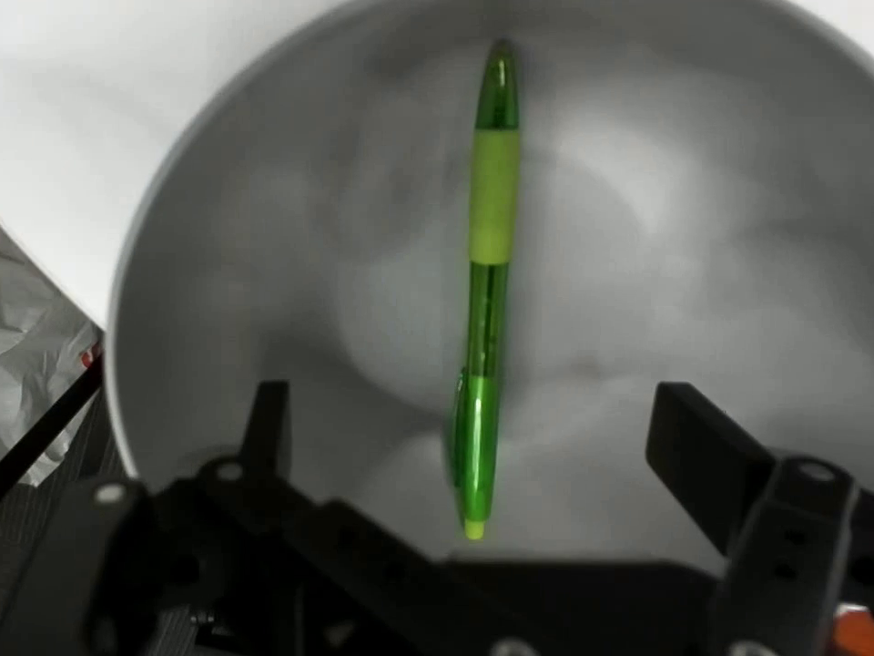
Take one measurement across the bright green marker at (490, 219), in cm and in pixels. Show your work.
Physical size ≈ 13.5 cm
Opposite edges: (465, 536), (504, 45)
Apparent size = √((504 - 465)² + (536 - 45)²) = 493 px
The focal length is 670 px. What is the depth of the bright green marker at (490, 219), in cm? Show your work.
Depth = focal length × physical size / apparent size = 670 × 13.5 / 493 = 18.3 cm
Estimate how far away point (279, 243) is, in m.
0.166
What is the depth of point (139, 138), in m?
0.188
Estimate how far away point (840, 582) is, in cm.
8.5
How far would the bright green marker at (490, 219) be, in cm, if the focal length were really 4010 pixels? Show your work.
Depth = focal length × physical size / apparent size = 4010 × 13.5 / 493 = 109.8 cm
